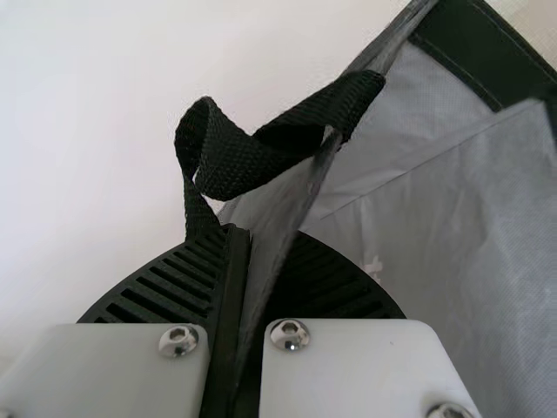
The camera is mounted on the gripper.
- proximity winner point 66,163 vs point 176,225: point 66,163
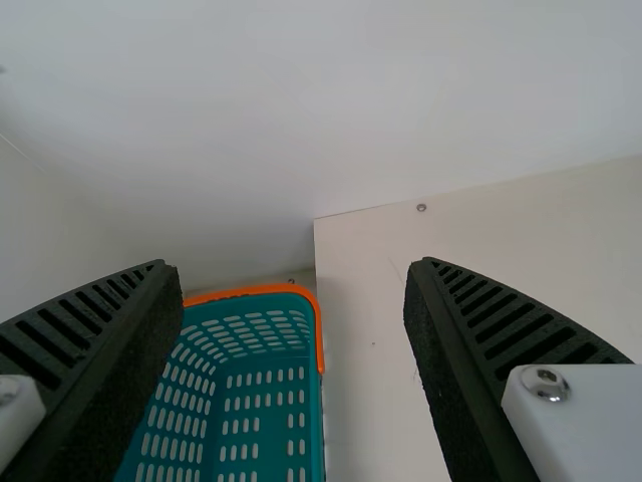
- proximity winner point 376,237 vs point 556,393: point 556,393
